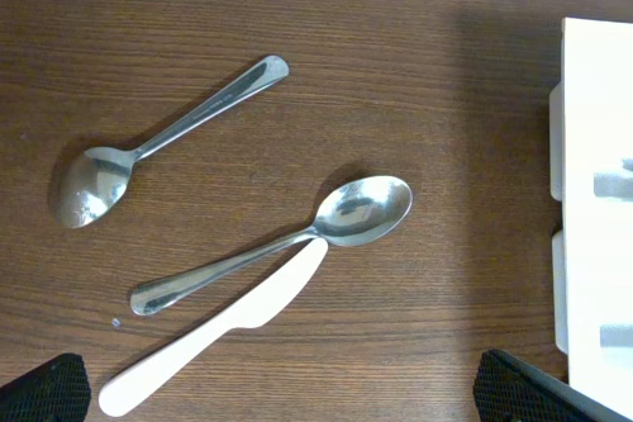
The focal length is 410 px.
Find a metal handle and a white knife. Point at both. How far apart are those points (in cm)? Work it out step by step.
Metal handle: at (267, 71), depth ≈ 28.7 cm
White knife: at (133, 385), depth ≈ 25.9 cm
Offset in the image plane ≈ 22.5 cm
Depth offset = 28.7 - 25.9 = 2.8 cm
Distance = √(offset in the image plane² + depth offset²) = √(22.5² + 2.8²) = 22.7 cm
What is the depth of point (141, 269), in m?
0.27
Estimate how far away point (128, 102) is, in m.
0.28
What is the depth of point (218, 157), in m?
0.28
